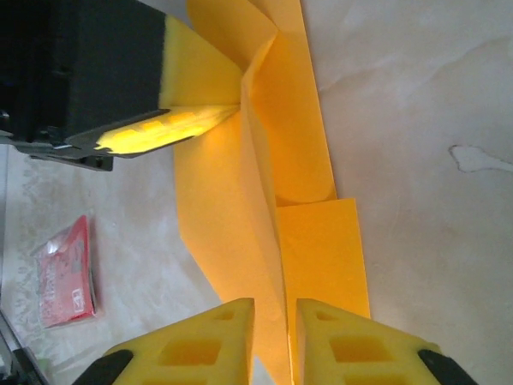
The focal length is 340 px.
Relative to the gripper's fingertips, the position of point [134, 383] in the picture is lower.
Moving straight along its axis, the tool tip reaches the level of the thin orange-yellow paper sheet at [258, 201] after 5.3 cm.
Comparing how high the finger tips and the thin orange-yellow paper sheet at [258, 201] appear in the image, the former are lower.
